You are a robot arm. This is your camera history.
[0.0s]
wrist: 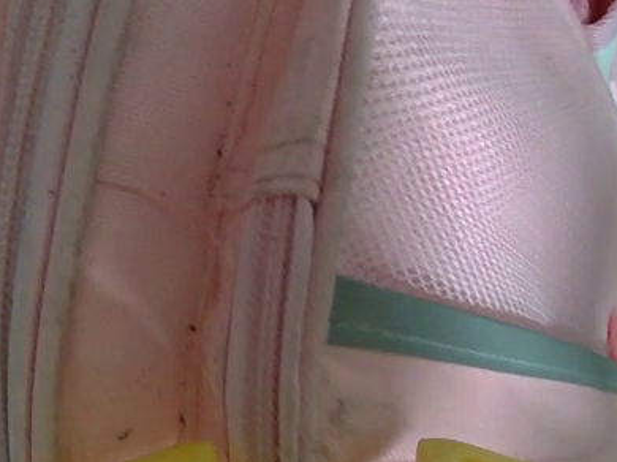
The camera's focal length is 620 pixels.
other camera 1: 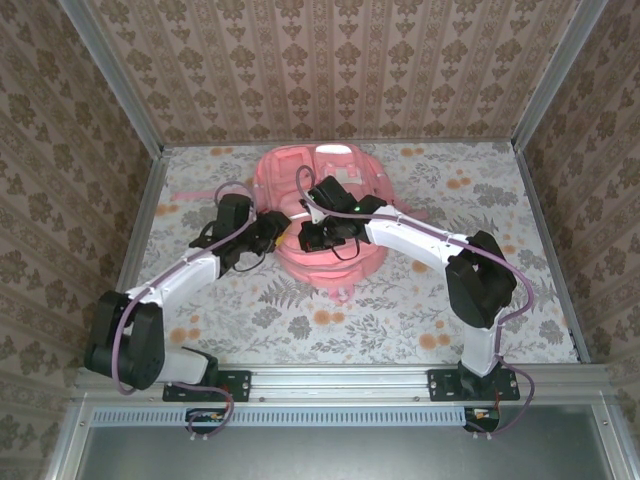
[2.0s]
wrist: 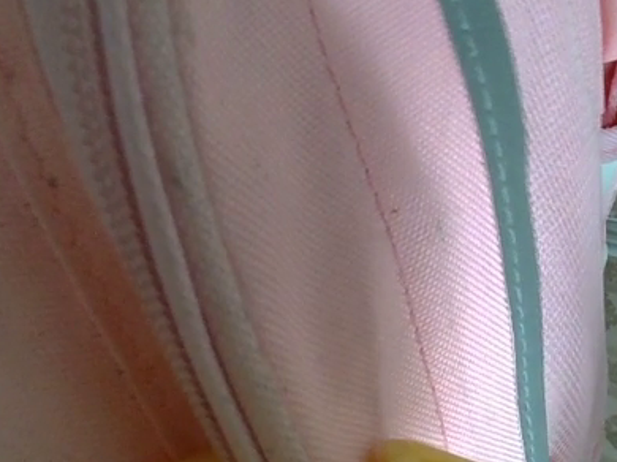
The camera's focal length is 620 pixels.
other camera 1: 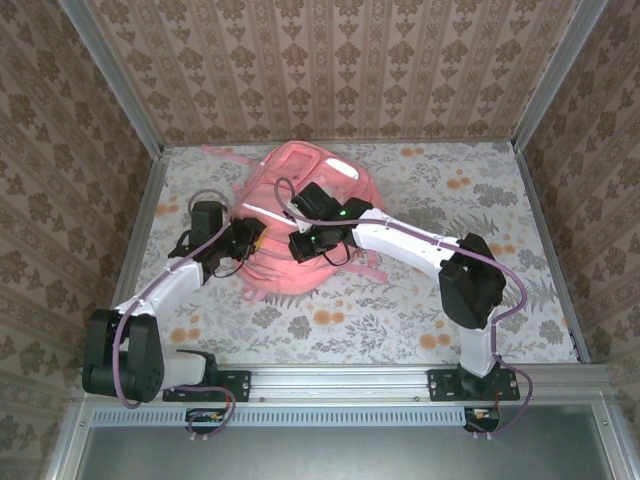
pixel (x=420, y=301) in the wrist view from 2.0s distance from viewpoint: 3.9 in
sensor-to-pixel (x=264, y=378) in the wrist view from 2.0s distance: 2.7 in
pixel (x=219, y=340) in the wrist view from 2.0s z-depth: 2.6 in
